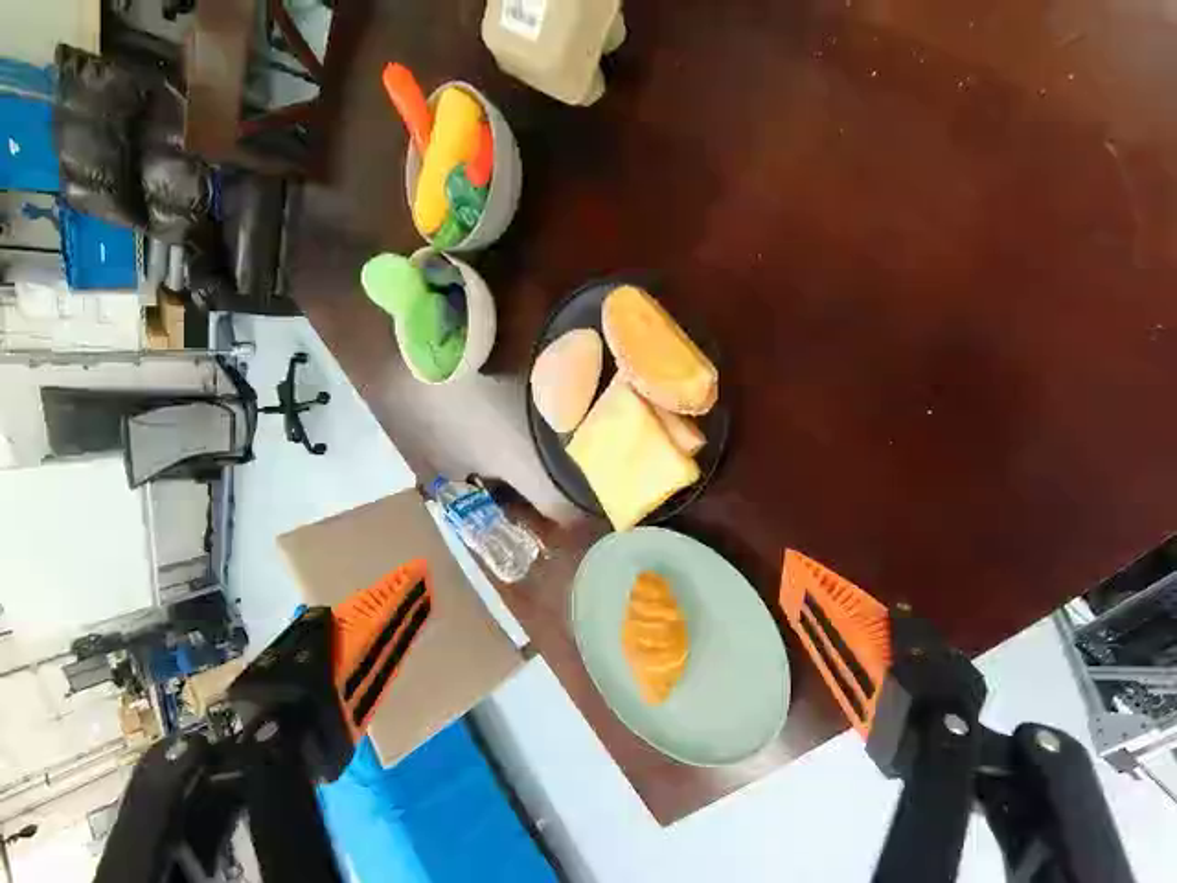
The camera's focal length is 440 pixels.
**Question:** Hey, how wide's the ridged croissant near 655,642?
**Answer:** Approximately 0.069 m.

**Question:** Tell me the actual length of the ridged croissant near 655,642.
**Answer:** Estimated 0.135 m.

